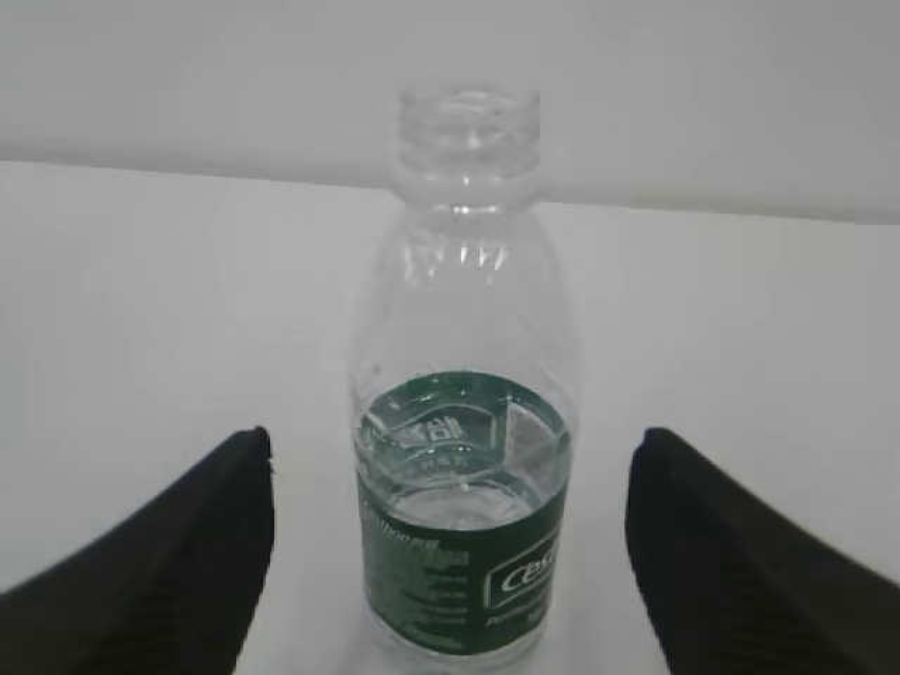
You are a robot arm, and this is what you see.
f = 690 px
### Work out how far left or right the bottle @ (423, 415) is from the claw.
0.5cm left

